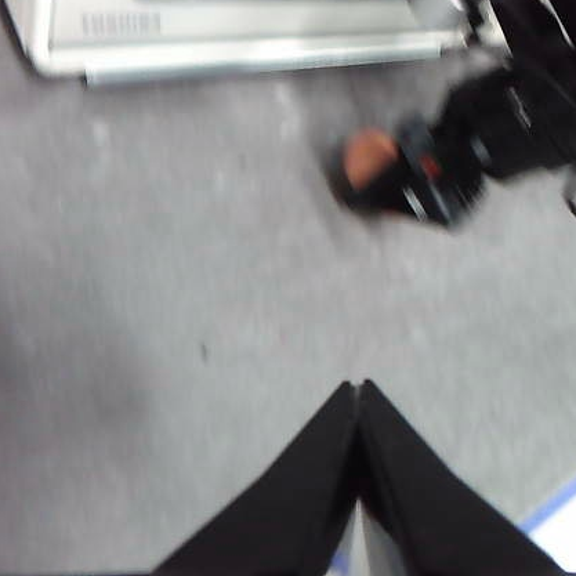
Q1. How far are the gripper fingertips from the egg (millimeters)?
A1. 269 mm.

